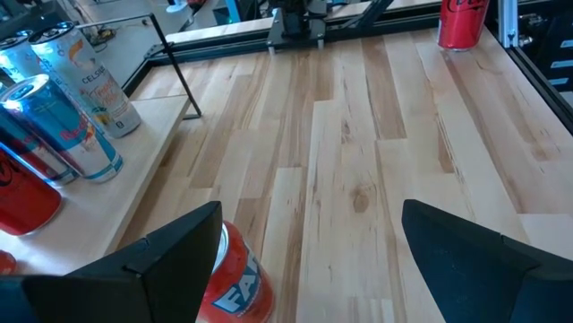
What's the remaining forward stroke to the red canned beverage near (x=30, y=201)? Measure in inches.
7.9in from the fingertips.
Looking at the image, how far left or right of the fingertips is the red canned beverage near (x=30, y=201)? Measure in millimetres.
308mm to the left, approximately.
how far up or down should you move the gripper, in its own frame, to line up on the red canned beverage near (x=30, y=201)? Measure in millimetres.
It's 98mm down.
